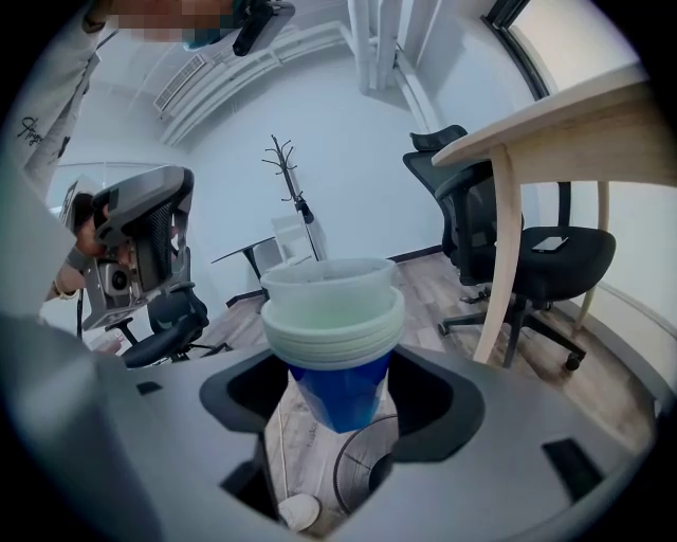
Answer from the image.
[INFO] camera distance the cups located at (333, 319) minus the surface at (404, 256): -1.7 metres
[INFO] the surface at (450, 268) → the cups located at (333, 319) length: 1.6 metres
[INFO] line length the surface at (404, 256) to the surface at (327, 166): 1.3 metres
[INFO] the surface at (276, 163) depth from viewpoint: 1.5 metres
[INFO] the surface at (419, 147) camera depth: 0.7 metres
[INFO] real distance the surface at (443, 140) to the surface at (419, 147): 0.2 metres
